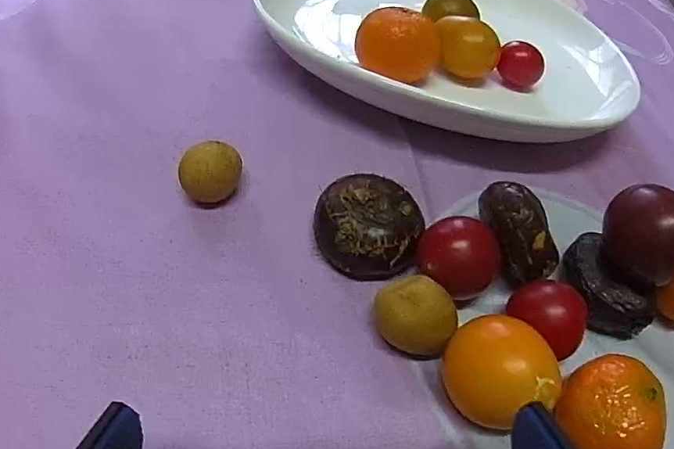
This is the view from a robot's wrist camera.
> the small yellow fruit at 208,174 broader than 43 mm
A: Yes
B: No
B
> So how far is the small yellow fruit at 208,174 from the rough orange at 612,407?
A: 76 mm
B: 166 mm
B
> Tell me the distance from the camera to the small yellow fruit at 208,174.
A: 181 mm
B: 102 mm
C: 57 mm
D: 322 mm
A
